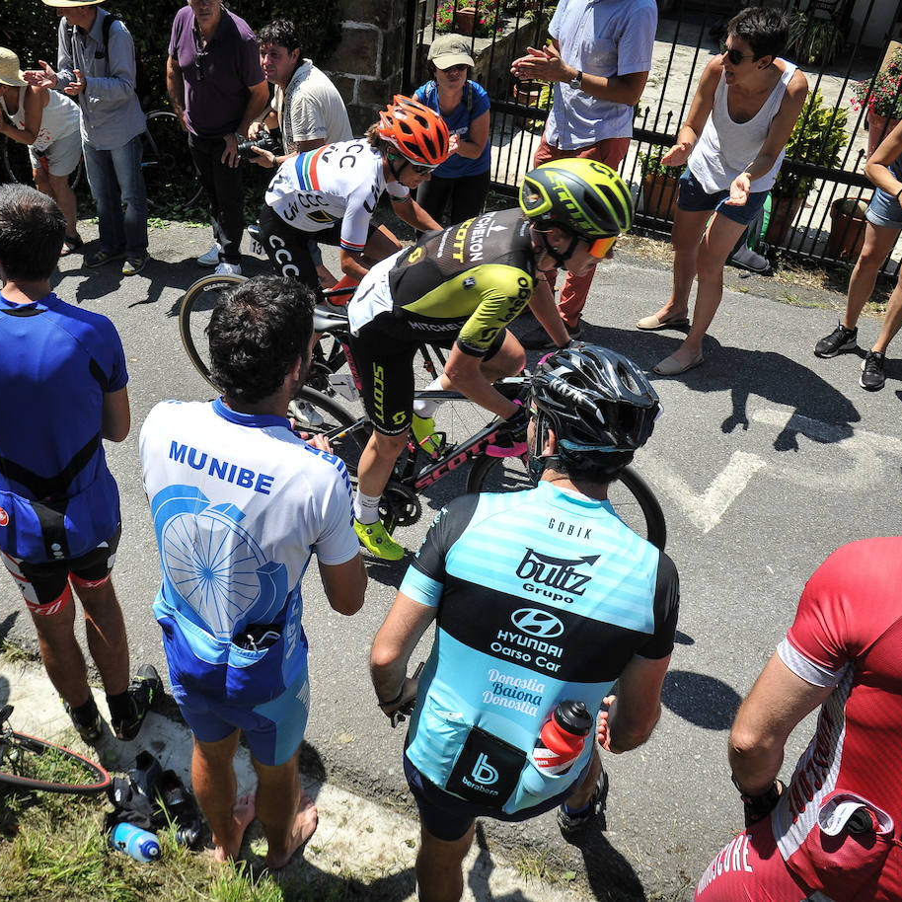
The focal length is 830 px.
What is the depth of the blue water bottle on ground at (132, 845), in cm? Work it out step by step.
Edges: (110, 832), (161, 853)
Actual size ≈ 19.7 cm
Apparent size = √((161 - 110)² + (853 - 832)²) = 55 px
Depth = focal length · actual size / apparent size = 830 · 19.7 / 55 = 297.3 cm
